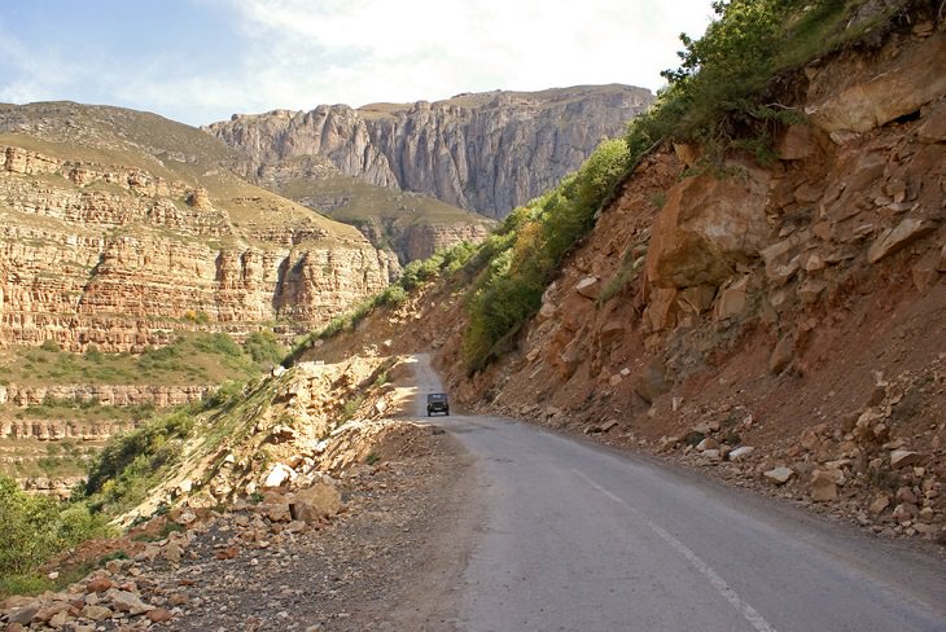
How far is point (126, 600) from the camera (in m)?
5.320
